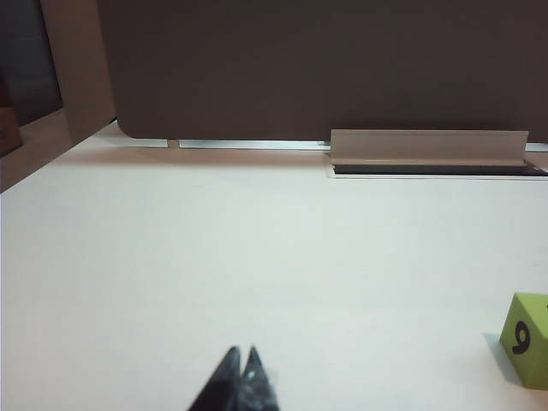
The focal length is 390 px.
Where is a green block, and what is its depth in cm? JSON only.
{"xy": [524, 337], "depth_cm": 28.9}
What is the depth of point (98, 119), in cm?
237.0
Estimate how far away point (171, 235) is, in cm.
48.7
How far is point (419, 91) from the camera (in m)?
0.731
